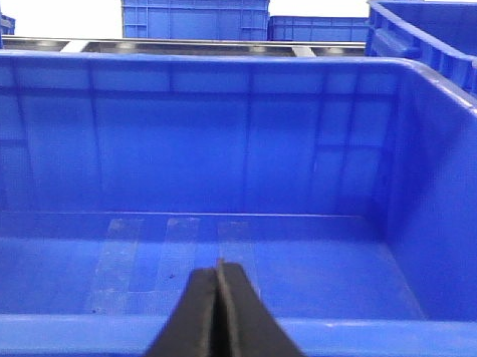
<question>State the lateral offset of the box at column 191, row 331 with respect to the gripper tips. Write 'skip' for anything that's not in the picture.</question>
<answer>That's 0.005 m to the left.</answer>
